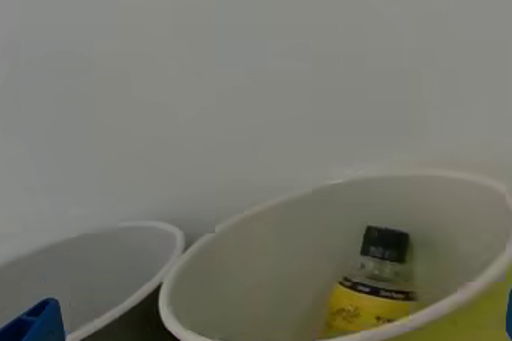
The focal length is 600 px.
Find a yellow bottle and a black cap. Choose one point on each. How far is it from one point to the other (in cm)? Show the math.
Yellow bottle: at (382, 282), depth ≈ 38.1 cm
Black cap: at (374, 243), depth ≈ 38.9 cm
Offset across the image ≈ 2.4 cm
Depth offset = 38.9 - 38.1 = 0.8 cm
Distance = √(offset across the image² + depth offset²) = √(2.4² + 0.8²) = 2.5 cm
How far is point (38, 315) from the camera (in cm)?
13.6
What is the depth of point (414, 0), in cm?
38.7
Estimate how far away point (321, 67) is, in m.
0.414
